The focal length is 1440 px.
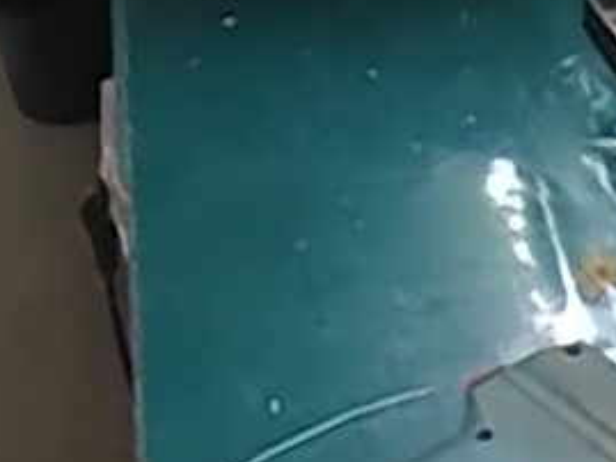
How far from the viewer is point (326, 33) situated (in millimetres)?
691

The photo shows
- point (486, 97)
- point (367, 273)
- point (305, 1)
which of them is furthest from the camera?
point (305, 1)

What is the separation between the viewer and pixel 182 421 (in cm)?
49.1

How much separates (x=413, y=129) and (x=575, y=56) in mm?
88

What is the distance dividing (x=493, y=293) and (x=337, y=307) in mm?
59

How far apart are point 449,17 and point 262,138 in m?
0.12

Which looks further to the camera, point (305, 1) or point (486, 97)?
point (305, 1)

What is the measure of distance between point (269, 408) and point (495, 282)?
0.11 metres

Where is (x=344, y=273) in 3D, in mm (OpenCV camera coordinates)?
(14, 16, 543)

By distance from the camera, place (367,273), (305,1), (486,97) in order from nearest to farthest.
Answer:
(367,273) → (486,97) → (305,1)

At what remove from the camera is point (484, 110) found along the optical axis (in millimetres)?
622

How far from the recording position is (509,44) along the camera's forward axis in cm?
65.9

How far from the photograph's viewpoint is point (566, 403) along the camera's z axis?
0.45m

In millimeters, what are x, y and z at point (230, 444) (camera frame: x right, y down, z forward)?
(-26, 70, 473)

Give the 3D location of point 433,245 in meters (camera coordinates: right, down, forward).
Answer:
(0.049, 0.006, 0.555)

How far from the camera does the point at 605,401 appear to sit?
0.45 m

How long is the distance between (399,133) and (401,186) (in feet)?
0.12

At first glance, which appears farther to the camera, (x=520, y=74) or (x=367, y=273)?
(x=520, y=74)

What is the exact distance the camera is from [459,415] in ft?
1.51

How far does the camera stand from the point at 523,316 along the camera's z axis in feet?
1.74

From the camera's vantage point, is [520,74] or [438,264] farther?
[520,74]

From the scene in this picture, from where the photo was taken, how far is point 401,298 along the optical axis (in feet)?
1.75

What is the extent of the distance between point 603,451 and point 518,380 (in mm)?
37
